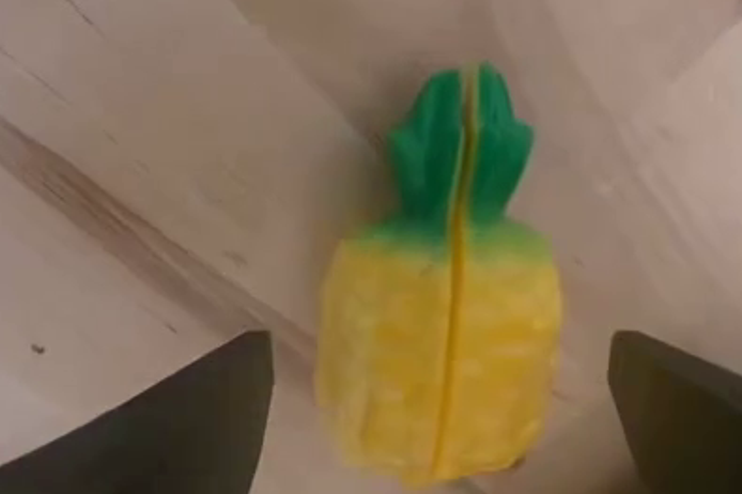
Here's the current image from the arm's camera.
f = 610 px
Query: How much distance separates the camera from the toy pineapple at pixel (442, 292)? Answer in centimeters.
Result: roughly 10.6cm
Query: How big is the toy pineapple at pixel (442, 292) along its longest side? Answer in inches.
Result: roughly 3.1in
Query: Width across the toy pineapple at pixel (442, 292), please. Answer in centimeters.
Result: roughly 4.3cm
